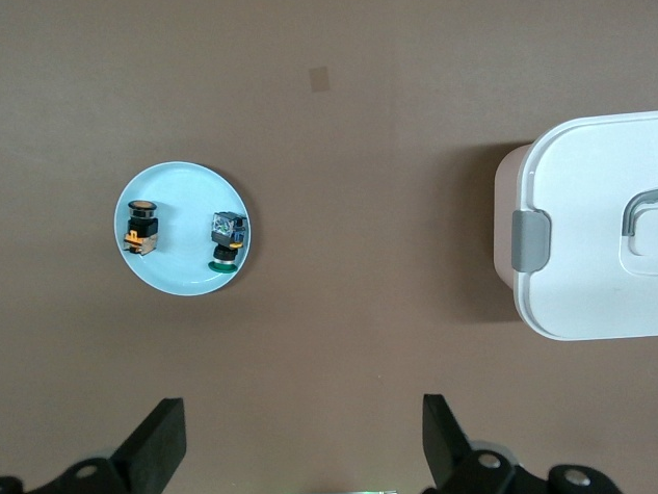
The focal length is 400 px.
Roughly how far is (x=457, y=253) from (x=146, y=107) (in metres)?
0.471

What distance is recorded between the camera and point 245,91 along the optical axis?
530 mm

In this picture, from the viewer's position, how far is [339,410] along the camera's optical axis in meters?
0.629

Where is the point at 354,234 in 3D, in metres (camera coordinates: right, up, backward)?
(0.037, 0.017, -0.570)

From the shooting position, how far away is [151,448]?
0.401 ft

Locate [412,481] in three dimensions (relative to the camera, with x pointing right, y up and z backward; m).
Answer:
(0.137, -0.386, -0.656)

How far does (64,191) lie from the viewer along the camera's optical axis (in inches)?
21.99

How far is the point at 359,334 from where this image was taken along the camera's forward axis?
60.1 cm

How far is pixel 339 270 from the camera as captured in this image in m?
0.581

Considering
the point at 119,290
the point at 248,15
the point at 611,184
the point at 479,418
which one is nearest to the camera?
the point at 611,184

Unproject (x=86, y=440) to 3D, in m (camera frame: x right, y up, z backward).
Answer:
(-0.389, -0.311, -0.641)

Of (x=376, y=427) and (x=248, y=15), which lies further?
(x=376, y=427)

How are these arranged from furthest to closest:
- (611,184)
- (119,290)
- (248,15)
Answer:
(119,290), (248,15), (611,184)

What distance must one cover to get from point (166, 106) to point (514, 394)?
2.165ft

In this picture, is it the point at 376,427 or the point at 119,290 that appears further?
the point at 376,427

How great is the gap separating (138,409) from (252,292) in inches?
10.58

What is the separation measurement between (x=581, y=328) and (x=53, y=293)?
0.698 metres

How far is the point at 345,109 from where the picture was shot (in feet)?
1.752

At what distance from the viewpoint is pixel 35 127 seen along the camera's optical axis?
541mm

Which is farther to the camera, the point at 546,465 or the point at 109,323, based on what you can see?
the point at 546,465

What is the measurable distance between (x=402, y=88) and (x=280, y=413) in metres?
0.510

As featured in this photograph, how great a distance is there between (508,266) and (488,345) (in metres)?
0.184

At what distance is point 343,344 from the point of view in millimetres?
605
